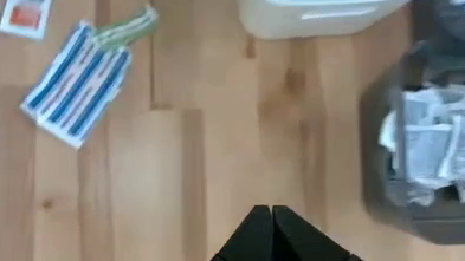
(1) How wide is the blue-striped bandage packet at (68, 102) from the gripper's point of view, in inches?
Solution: Approximately 2.2 inches.
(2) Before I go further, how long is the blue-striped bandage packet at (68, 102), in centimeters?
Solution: Approximately 7.9 centimeters.
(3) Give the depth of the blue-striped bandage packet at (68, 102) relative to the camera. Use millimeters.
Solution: Approximately 302 millimeters.
